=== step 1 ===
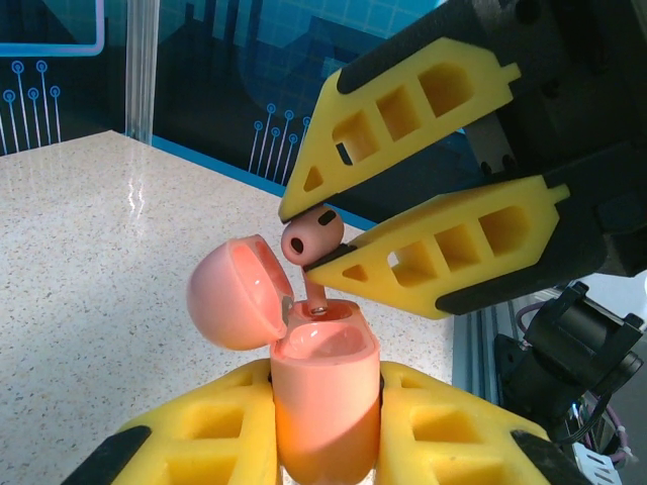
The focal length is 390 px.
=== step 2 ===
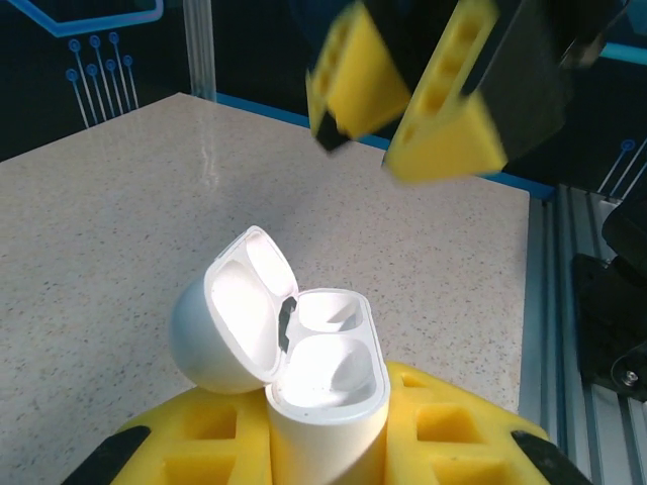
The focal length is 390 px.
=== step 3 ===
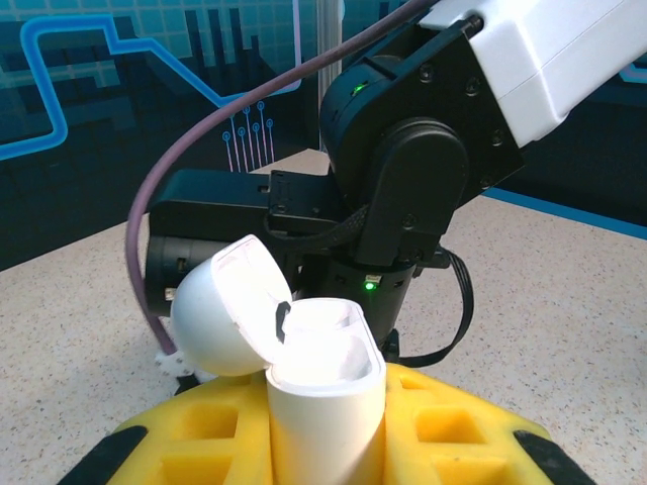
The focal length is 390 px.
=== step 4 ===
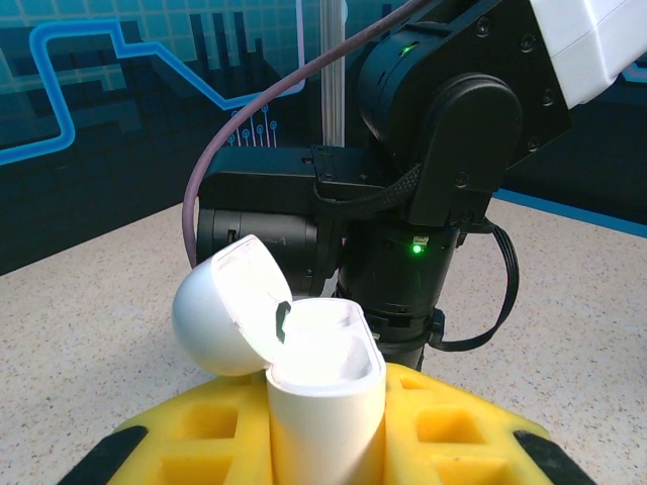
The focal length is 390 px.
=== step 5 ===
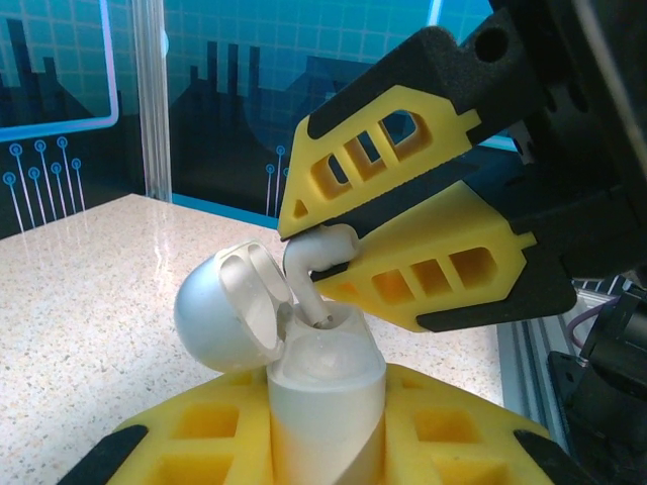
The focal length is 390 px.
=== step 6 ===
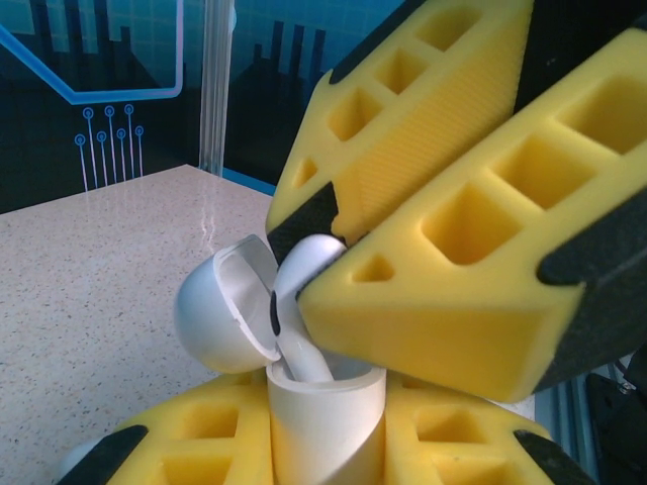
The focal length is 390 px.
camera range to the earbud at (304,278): 7cm
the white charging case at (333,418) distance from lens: 6cm
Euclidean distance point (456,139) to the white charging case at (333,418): 5cm
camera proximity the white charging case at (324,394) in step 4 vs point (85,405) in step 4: the white charging case at (324,394) in step 4
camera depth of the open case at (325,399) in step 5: 6cm
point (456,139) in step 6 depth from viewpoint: 7cm
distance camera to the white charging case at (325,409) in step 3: 6cm
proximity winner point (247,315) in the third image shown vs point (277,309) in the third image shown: point (247,315) in the third image shown
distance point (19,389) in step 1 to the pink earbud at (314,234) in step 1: 33cm
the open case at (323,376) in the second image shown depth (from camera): 7cm
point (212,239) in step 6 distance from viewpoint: 58cm
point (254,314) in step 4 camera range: 7cm
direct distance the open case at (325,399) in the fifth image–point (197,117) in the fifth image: 79cm
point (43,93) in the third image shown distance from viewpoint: 51cm
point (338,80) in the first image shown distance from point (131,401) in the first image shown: 33cm
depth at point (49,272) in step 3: 52cm
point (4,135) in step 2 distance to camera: 54cm
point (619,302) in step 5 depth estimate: 31cm
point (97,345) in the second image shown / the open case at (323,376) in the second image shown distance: 34cm
